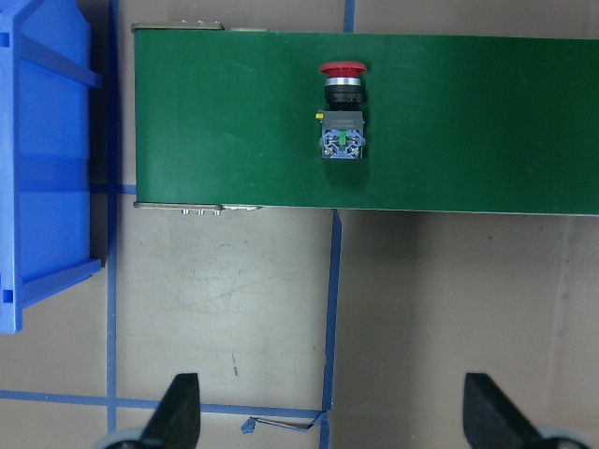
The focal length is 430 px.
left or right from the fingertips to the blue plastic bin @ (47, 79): left
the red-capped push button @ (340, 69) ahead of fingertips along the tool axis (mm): 232
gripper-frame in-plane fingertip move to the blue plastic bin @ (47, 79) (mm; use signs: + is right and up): -229, +158
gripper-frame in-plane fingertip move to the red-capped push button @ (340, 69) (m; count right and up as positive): +0.02, +0.17
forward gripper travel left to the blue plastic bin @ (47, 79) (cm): 22
